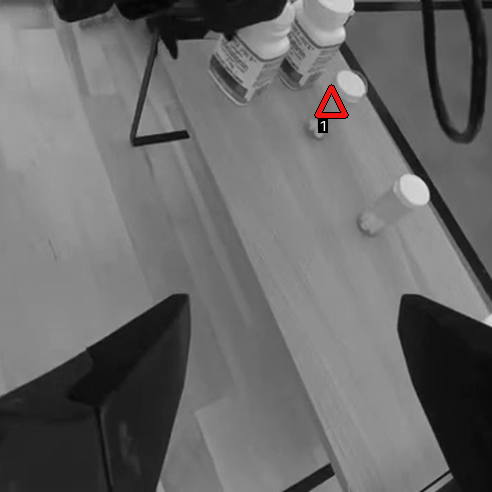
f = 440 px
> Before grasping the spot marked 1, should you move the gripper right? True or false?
true
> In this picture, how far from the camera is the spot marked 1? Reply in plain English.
Roughly 0.359 m.
